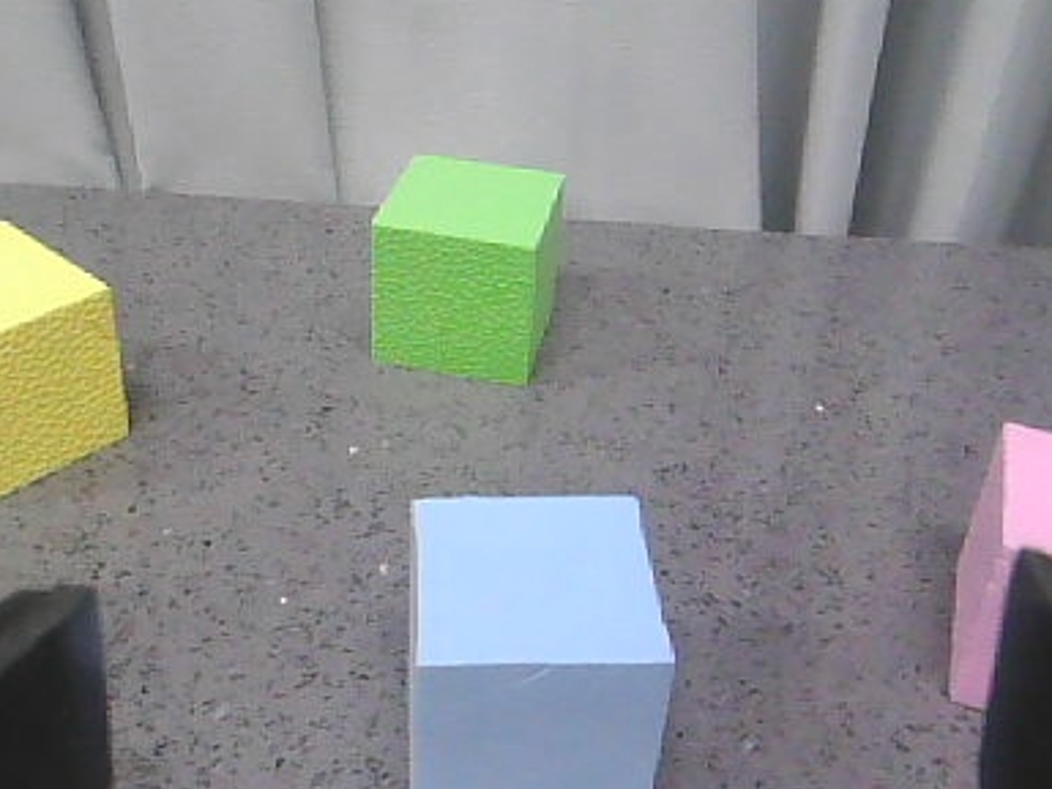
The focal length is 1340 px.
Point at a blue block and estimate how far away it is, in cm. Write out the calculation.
Location: (539, 648)
Edges: (411, 667), (673, 667)
Size in pixels = 673 - 411 = 262 px
Actual size: about 6.0 cm
Depth = focal length * actual size / size in pixels = 1340 * 6.0 / 262 = 30.7 cm
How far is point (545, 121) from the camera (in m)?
0.598
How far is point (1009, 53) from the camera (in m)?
0.586
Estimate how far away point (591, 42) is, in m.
0.575
